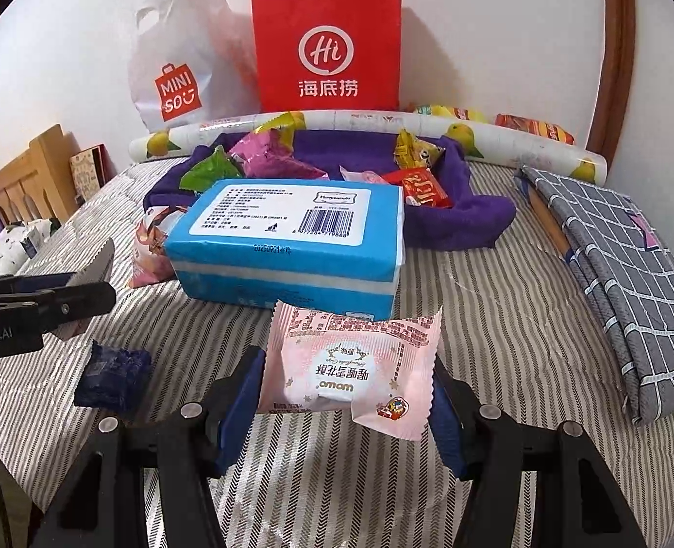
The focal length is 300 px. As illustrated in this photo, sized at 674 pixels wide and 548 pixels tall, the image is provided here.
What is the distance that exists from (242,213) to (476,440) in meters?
0.181

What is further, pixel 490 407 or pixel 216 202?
pixel 216 202

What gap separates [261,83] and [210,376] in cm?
45.0

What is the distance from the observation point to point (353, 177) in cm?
29.0

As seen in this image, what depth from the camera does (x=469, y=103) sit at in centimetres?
47.7

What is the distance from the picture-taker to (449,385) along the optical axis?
87 millimetres

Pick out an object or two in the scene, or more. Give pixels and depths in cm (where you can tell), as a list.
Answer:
- white Miniso bag (174,66): 35.3 cm
- red packet (425,187): 27.7 cm
- red paper bag (329,46): 35.3 cm
- lemon-print roll (432,127): 37.2 cm
- pale pink pastry packet (349,368): 10.1 cm
- grey checked cloth (627,285)

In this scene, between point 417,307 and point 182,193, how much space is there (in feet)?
0.892

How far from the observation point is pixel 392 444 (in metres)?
0.137

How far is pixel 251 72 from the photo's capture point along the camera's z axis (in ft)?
1.402

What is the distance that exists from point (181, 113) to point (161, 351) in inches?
17.10

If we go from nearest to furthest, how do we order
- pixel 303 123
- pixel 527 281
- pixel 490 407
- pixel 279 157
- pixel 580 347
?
pixel 490 407 → pixel 580 347 → pixel 527 281 → pixel 279 157 → pixel 303 123

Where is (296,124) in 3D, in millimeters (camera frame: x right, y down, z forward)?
(-59, -217, 392)

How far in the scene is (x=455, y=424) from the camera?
0.071 m

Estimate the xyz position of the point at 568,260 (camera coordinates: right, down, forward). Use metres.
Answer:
(0.232, -0.014, 0.234)

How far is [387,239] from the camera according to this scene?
16.7cm

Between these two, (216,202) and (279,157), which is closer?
(216,202)

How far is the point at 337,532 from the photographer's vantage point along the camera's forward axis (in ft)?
0.338
